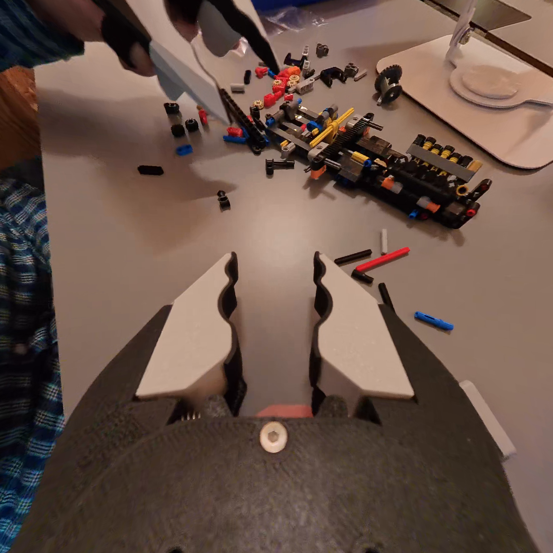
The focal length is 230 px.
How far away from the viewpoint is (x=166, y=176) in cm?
22.3

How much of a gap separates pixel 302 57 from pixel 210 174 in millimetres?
222

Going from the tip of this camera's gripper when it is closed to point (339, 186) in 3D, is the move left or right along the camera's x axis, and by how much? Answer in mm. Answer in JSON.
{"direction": "right", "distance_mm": 58}

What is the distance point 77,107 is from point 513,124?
18.92 inches

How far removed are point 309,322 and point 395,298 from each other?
0.067m

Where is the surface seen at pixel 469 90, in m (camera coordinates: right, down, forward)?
(0.220, -0.212, 0.264)

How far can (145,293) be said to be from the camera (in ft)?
0.570

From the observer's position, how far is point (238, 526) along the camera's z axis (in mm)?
38

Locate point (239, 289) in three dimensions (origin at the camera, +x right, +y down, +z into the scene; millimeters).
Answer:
(-28, 10, 175)

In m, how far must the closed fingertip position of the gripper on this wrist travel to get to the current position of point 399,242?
0.109

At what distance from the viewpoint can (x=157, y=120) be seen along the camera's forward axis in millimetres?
257

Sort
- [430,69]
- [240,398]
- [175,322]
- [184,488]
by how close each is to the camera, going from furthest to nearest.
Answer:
[430,69] → [240,398] → [175,322] → [184,488]

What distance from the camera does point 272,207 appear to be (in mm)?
207

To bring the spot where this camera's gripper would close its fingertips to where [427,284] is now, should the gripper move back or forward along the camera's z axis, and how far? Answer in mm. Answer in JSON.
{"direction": "forward", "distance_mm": 23}

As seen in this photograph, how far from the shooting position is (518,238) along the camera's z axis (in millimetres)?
192

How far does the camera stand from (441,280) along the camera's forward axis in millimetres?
177

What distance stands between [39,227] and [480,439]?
34.7cm

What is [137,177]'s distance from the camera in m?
0.222

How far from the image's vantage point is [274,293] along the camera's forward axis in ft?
0.570

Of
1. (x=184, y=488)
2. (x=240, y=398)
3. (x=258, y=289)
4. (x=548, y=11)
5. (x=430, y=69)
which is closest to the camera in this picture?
(x=184, y=488)

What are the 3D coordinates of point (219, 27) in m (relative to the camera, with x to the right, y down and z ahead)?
(-0.049, -0.214, 0.200)

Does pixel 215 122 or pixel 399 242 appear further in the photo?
pixel 215 122

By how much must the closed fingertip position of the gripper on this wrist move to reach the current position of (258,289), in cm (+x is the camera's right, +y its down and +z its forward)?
(-1.4, 2.4, 2.3)

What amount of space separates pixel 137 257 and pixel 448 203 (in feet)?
0.833

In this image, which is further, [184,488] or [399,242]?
[399,242]

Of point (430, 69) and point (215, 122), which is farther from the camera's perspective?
point (430, 69)

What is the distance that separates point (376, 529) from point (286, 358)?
0.118 m
